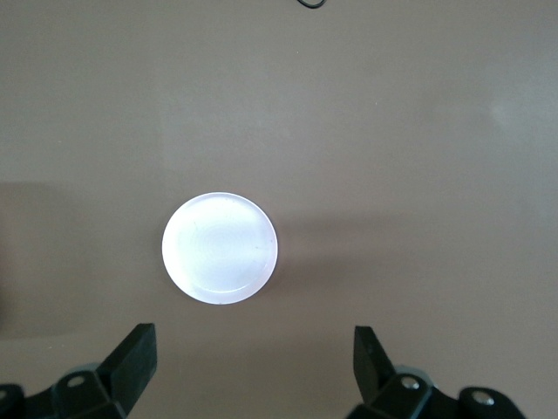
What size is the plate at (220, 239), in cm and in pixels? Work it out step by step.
Real size ≈ 18.4 cm
Opposite edges: (162, 248), (276, 248)
Apparent size = 276 − 162 = 114 px
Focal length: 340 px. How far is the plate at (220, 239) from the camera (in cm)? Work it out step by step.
Distance = focal length × real size ÷ apparent size = 340 × 18.4 ÷ 114 = 54.9 cm
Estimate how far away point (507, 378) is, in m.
0.62
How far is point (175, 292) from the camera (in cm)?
56.6
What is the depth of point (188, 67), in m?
0.52
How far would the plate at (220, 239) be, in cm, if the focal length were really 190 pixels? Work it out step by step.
Distance = focal length × real size ÷ apparent size = 190 × 18.4 ÷ 114 = 30.7 cm
